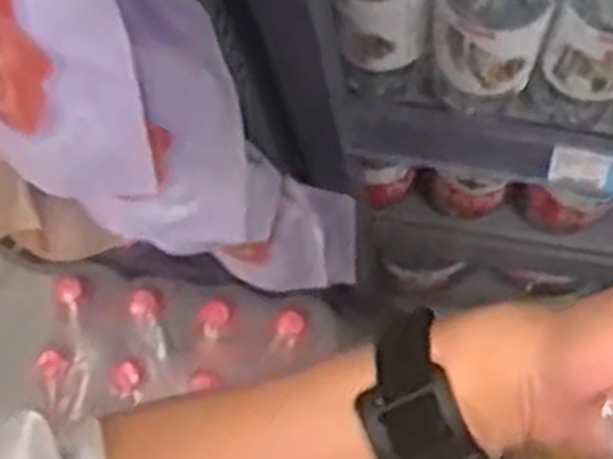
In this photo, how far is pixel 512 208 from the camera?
3.603 ft

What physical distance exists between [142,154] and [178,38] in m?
0.058

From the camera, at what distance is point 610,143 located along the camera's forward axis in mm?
721

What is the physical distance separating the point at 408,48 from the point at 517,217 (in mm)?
493

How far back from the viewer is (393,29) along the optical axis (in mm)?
606

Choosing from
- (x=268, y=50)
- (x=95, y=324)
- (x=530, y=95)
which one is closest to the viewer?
(x=268, y=50)

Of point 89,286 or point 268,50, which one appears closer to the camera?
point 268,50

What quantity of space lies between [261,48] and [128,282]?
768 millimetres

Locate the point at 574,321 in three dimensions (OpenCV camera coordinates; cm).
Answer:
(9.3, 3.2, 39.4)

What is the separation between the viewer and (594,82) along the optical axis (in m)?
0.634

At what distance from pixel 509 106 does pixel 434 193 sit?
0.333 metres

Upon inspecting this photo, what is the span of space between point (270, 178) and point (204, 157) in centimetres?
12.0

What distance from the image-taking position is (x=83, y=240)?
0.971 metres

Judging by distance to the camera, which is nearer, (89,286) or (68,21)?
(68,21)

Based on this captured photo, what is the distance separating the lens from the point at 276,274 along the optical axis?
83.2 cm

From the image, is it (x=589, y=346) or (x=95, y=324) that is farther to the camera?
(x=95, y=324)

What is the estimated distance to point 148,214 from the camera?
59.9 centimetres

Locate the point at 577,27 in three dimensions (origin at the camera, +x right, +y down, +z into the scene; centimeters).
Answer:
(13.8, -10.3, 57.7)

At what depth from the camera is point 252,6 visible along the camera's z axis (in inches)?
22.18

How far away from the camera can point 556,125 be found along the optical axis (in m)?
0.720

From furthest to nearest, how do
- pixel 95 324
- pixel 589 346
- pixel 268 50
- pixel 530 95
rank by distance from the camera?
pixel 95 324
pixel 530 95
pixel 268 50
pixel 589 346

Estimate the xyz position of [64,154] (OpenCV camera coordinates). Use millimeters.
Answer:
(-99, -31, 487)

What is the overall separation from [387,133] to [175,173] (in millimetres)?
229
